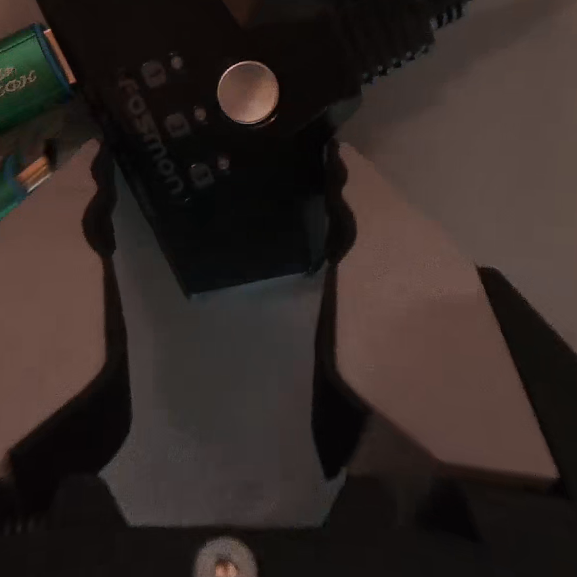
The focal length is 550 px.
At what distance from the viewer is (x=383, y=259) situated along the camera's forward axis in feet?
0.32

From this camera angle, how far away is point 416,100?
156 millimetres

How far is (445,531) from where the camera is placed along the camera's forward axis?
7.3 cm

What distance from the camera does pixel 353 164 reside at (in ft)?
0.40

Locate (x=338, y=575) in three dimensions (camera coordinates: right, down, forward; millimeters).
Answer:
(4, 25, 56)

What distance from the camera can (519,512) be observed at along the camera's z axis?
0.220ft

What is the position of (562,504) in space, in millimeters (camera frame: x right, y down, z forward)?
(29, 22, 68)

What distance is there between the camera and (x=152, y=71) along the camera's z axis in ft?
0.38

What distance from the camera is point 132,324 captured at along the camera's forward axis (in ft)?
0.52

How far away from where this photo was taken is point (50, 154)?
0.418 ft

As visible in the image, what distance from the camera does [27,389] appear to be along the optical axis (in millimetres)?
70
